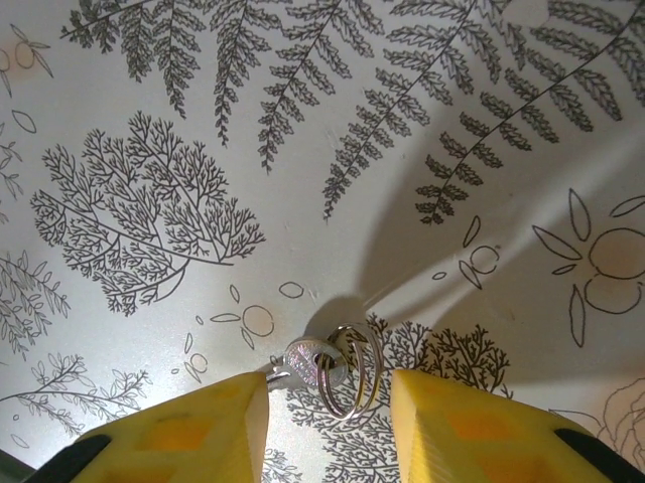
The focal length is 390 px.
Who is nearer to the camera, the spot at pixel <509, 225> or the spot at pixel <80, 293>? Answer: spot at pixel <509, 225>
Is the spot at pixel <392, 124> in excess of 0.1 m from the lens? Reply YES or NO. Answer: NO.
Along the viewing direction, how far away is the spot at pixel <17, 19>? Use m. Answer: 0.10
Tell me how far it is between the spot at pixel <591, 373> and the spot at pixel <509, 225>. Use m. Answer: 0.04
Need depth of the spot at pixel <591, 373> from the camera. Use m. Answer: 0.08
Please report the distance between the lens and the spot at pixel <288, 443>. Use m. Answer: 0.11
